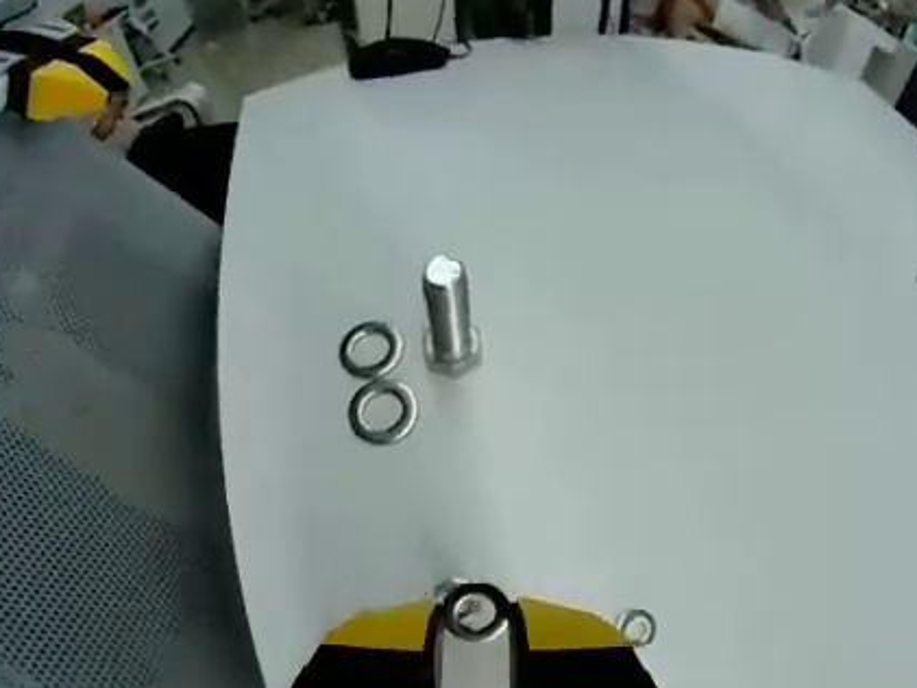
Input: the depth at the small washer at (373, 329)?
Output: About 260 mm.
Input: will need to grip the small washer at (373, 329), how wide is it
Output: About 35 mm.
